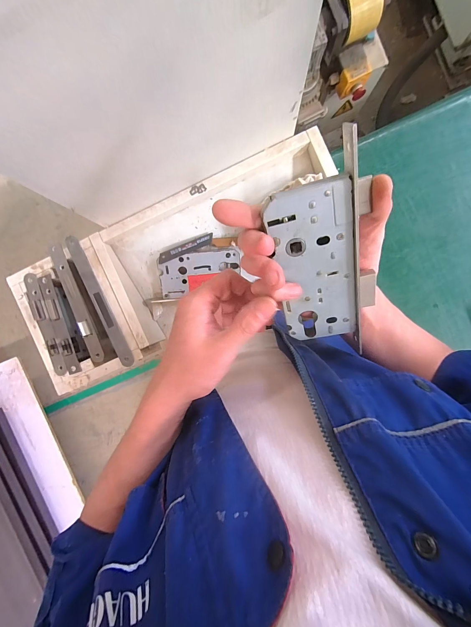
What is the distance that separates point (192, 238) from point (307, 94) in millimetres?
683

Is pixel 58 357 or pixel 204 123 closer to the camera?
pixel 204 123

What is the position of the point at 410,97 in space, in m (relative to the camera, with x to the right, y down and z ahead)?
(1.000, -1.239, 1.544)

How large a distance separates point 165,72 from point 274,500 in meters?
0.348

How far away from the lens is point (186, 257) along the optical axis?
1.511 feet

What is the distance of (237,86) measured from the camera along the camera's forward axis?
0.932 feet

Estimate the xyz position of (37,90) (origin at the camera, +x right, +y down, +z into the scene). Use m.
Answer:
(-0.151, -0.170, 0.205)

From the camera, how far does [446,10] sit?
1148 mm

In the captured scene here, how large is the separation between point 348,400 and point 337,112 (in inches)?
48.93

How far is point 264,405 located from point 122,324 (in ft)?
0.938

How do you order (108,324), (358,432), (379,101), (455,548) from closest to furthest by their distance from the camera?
(455,548) → (358,432) → (108,324) → (379,101)

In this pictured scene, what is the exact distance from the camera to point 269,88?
308 mm

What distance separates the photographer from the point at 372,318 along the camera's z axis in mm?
280

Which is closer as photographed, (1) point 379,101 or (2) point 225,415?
(2) point 225,415

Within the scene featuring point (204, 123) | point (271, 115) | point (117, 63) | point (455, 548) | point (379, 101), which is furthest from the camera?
point (379, 101)

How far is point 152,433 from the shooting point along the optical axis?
0.253 meters

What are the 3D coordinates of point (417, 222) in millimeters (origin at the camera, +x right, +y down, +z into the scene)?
(451, -226, 670)

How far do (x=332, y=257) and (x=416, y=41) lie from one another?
2.161m

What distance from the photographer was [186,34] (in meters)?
0.210

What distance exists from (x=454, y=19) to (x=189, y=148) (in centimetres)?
162.9

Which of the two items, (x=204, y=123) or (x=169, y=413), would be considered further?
(x=204, y=123)

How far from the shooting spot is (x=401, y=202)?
26.46 inches

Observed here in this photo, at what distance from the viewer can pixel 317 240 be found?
0.665ft
